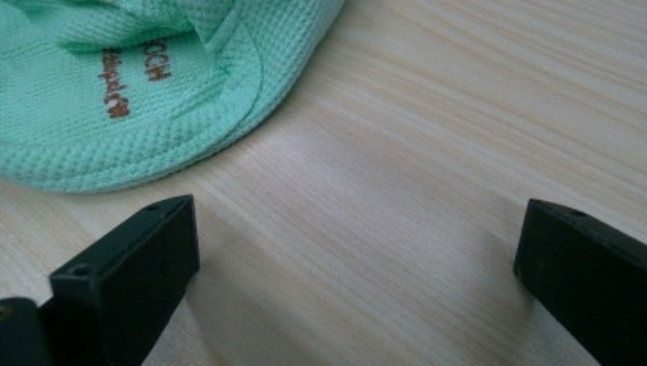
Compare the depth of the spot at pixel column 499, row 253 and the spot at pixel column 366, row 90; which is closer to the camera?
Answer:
That's the spot at pixel column 499, row 253.
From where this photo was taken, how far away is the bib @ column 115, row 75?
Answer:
About 13.0 cm from the camera.
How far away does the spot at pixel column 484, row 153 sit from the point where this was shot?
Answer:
11.6 cm or so.
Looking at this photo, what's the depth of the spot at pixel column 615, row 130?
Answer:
That's 12.0 cm.
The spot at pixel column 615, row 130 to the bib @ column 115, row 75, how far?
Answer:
~19.0 cm
